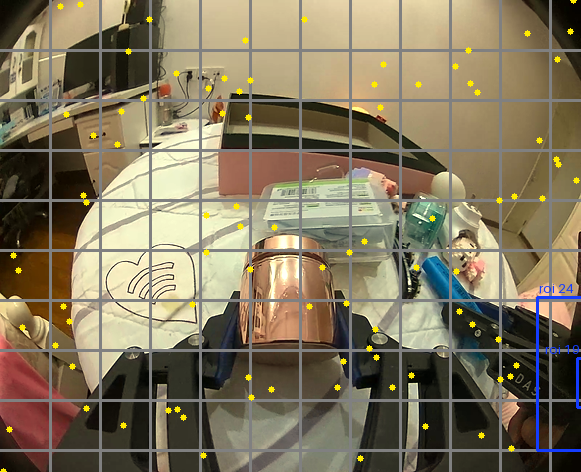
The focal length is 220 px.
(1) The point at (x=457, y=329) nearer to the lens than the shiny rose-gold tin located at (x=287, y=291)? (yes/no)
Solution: No
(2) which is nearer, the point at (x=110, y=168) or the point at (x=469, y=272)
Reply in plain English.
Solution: Looks like the point at (x=469, y=272).
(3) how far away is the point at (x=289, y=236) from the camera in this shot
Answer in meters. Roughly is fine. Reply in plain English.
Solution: 0.10 m or so.
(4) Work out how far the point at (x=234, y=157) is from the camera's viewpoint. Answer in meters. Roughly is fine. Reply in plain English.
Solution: 0.18 m, roughly.
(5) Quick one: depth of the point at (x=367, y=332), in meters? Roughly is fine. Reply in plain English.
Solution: It's roughly 0.08 m from the lens.
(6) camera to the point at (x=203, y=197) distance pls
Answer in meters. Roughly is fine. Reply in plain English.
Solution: It's 0.19 m away.
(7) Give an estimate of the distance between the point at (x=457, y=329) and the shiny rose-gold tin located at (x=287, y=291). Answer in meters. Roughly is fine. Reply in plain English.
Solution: It's about 0.14 m.
